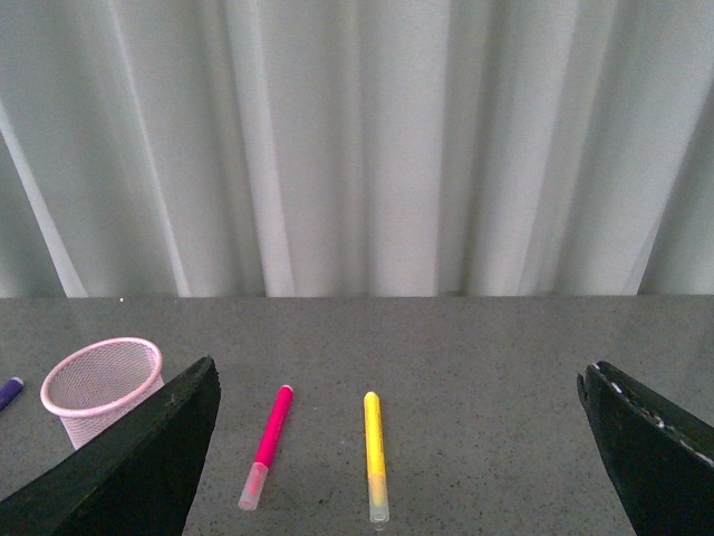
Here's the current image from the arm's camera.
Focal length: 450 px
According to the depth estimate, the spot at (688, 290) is 26 inches from the camera.
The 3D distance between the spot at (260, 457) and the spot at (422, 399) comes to 7 inches.
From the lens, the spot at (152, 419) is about 3 inches away.
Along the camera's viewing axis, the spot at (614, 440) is 3 inches out.
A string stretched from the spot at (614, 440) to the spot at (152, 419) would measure 3 inches.
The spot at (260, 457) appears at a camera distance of 16 inches.
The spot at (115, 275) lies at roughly 26 inches from the camera.
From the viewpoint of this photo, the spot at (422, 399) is 19 inches away.
